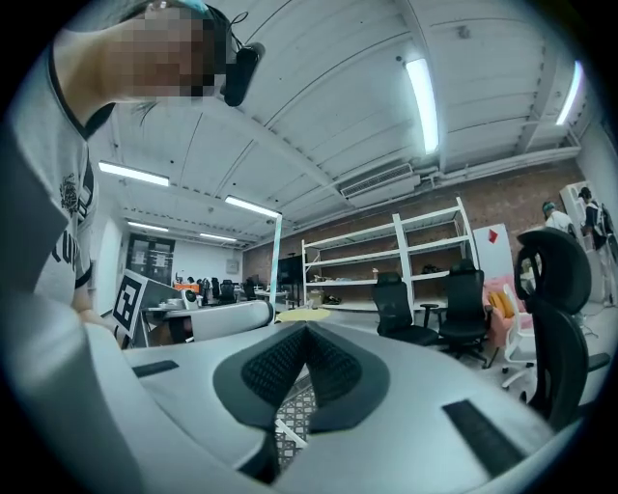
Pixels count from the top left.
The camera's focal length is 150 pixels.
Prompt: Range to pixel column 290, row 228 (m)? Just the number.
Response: 4.1

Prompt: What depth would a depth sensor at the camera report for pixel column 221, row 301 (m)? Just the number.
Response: 3.9

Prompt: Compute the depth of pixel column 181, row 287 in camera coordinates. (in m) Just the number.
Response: 2.1

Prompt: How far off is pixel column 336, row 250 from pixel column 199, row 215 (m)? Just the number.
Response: 3.5

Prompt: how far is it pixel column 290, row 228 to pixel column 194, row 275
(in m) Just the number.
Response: 3.5

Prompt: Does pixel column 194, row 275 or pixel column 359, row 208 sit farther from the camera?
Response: pixel column 194, row 275

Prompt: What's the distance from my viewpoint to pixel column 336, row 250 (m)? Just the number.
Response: 3.1

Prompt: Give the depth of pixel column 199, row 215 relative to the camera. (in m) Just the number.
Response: 3.1

